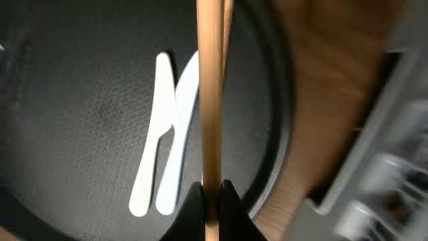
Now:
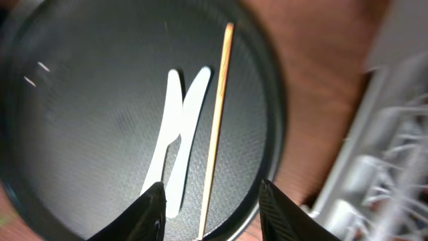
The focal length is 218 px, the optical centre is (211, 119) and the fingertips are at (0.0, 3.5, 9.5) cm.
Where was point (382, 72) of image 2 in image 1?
[411, 57]
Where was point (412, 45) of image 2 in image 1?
out of view
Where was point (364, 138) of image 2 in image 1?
[386, 134]
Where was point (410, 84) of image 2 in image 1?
out of view
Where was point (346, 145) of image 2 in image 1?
[361, 138]
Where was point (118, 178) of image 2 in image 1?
[105, 174]
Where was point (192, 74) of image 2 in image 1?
[185, 57]
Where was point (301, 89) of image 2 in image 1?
[309, 71]
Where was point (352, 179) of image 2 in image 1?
[370, 179]
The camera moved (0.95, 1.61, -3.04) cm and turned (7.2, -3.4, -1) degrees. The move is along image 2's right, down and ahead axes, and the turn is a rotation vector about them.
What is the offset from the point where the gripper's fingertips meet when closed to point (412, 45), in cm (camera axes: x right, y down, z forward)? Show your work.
Same point in image 1: out of view, so can't triangulate
Estimated depth ~ 16.5 cm
Right of the camera ~ 15.4 cm
Down from the camera ~ -5.7 cm
From the fingertips = (right, down, depth) - fingertips = (15.4, -5.7, 16.5) - (0.0, 3.5, 9.5) = (15.4, -9.2, 7.0) cm
If I closed now, would that point be between the fingertips? no
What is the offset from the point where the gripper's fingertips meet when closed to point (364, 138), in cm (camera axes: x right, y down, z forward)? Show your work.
Same point in image 1: (386, 134)
Lens distortion: small
Corrected for the turn = (386, 134) rotated by (-7.2, 3.4, 1) degrees = (411, 167)
Shift in x = 411 - 364 = 47 px
Pixels from centre = 411 - 211 = 200 px
Depth = (focal length * move right - pixels from centre * move ahead) / shift = (218 * 0.95 - 200 * (-3.04)) / 47 = (207.1 - (-608)) / 47 = 815.1 / 47 = 17.3 cm
Right of the camera ~ 12.3 cm
Down from the camera ~ 1.5 cm
From the fingertips = (right, down, depth) - fingertips = (12.3, 1.5, 17.3) - (0.0, 3.5, 9.5) = (12.3, -2.0, 7.8) cm
If I closed now, would that point be between the fingertips? no
